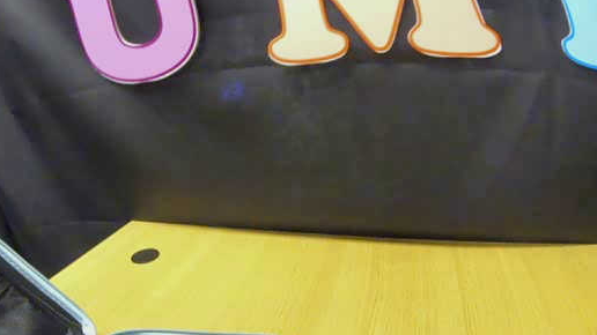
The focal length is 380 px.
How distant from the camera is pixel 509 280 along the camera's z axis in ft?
1.613

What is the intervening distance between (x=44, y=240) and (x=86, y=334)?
0.619 meters

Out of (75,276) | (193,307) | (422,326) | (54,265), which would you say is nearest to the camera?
(422,326)

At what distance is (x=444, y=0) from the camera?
507 mm

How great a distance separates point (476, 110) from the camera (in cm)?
54.0

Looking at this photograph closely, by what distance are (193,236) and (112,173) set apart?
0.228 metres

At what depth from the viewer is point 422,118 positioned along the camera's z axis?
0.564m

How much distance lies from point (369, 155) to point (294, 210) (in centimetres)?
17.6

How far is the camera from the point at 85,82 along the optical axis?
630 millimetres

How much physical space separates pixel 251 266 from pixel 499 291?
39.7cm

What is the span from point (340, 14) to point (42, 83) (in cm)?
61.8

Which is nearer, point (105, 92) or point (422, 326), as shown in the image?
point (422, 326)

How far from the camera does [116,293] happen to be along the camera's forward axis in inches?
19.51

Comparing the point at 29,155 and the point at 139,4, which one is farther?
the point at 29,155

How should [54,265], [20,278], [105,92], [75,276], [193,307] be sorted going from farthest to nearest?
[54,265] > [105,92] > [75,276] > [193,307] > [20,278]

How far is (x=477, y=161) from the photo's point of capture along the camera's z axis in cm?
56.7

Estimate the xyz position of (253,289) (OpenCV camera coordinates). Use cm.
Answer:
(-6.1, 20.2, 51.5)

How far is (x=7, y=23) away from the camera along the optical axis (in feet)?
1.979

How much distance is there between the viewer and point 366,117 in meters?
0.583

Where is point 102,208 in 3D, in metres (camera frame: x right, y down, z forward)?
(-0.427, 0.096, 0.728)

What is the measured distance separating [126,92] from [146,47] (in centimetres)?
10.8

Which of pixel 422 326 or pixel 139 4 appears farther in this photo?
pixel 139 4

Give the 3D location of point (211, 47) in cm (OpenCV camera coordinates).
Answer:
(-13.2, -22.7, 57.4)
